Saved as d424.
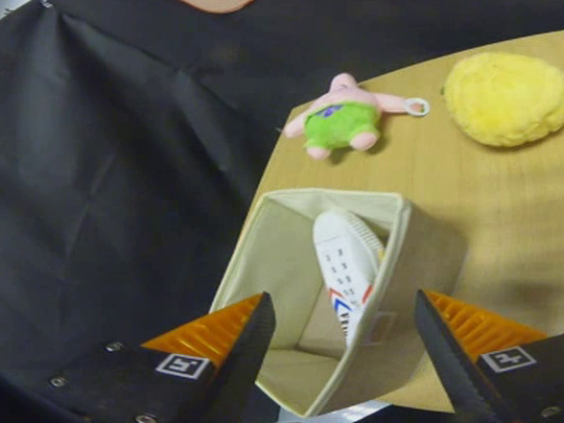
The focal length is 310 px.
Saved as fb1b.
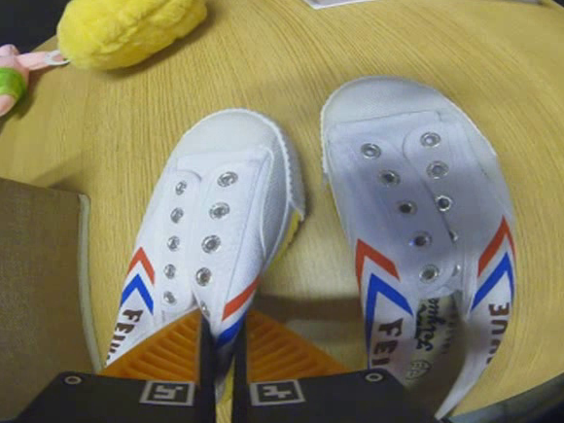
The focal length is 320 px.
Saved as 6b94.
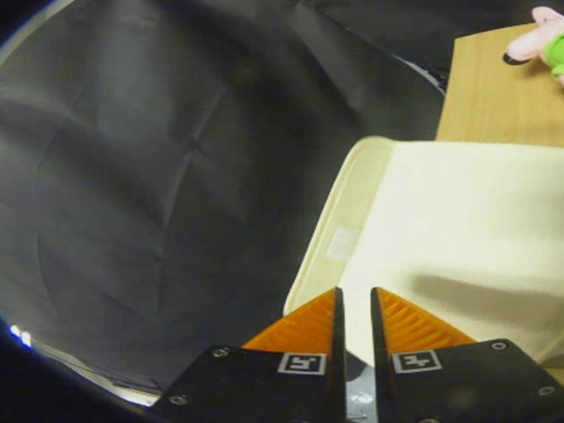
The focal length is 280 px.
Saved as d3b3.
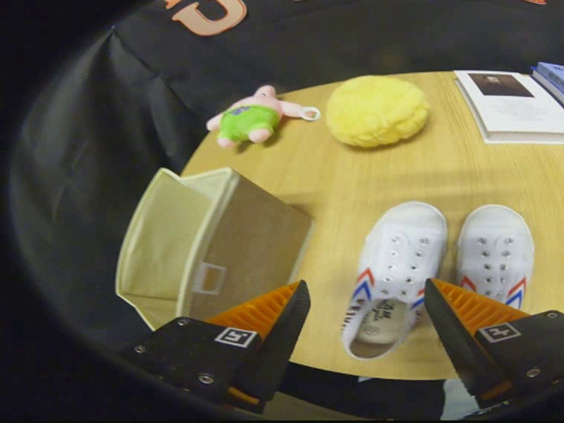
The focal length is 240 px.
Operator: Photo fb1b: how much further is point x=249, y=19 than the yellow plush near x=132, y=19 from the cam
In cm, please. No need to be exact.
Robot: 6 cm
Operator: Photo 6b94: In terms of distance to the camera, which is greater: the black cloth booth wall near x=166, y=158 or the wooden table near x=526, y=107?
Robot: The black cloth booth wall
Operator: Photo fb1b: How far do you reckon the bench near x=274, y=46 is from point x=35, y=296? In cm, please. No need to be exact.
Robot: 29 cm
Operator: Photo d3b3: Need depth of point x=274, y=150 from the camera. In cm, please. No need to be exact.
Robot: 49 cm
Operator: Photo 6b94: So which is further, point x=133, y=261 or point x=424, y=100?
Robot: Point x=424, y=100
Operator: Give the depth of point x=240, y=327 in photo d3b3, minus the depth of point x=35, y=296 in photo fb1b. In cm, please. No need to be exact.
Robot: -8 cm
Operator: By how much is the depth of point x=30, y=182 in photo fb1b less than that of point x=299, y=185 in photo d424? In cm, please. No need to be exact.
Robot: 34 cm
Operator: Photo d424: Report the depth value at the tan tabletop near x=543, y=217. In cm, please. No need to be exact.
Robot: 25 cm
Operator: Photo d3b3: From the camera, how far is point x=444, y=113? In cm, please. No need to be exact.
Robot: 32 cm
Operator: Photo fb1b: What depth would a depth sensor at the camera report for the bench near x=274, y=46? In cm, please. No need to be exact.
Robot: 23 cm
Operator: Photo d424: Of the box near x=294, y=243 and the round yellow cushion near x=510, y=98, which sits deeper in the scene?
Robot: The box
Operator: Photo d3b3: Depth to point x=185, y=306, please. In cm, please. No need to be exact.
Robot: 19 cm
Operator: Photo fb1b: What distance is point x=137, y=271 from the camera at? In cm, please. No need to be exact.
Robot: 15 cm
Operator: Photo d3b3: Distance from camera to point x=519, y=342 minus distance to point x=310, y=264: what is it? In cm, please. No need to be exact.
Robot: -29 cm
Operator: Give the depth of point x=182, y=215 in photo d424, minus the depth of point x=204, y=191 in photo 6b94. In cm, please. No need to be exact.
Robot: 36 cm
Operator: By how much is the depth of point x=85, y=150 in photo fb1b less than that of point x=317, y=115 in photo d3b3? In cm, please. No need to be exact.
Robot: 22 cm
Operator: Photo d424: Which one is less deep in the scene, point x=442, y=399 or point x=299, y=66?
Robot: Point x=442, y=399
